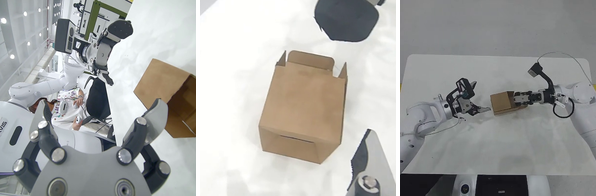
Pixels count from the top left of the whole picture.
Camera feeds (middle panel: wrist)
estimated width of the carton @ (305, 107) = 8 centimeters
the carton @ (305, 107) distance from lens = 19 centimeters
